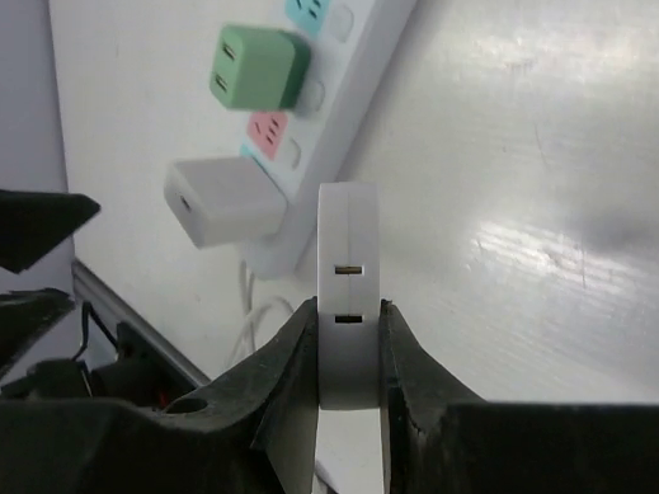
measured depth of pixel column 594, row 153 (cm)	20
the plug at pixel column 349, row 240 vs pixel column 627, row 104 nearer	plug at pixel column 349, row 240
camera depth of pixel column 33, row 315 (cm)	24
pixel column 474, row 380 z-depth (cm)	27
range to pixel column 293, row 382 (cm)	9
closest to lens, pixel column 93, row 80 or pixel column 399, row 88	pixel column 399, row 88
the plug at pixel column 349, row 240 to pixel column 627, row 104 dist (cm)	14
